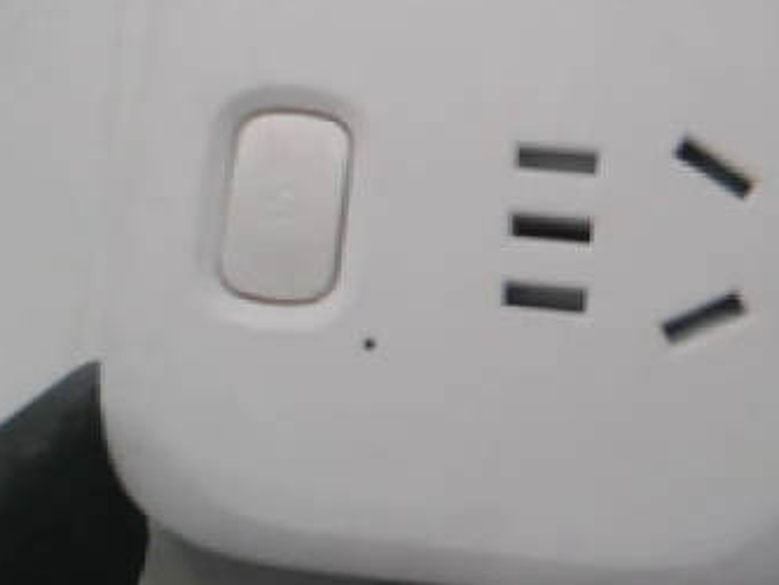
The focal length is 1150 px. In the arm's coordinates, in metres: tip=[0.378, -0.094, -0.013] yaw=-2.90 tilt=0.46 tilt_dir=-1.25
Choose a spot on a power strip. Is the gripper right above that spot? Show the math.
Power strip: at (506, 445)
Where the gripper would land: (493, 489)
Offset right in the image ≈ 0.002 m
Offset up in the image ≈ 0.008 m
Image right, in the arm's axes = (cos(yaw), sin(yaw)) = (cos(-2.90), sin(-2.90)) = (-0.971, -0.239)
Image up, in the arm's axes = (-sin(yaw), cos(yaw)) = (0.239, -0.971)
Move = offset right × image right + offset up × image up = 0.002 × (-0.971, -0.239) + 0.008 × (0.239, -0.971) = (0.000, -0.008) m
Target = tip + move = (0.378, -0.094) + (0.000, -0.008) = (0.378, -0.102) m
Length of the move = √(0.000² + (-0.008)²) = 0.008 m
Lined up (within 0.02 m)? 0.008 < 0.02, so yes
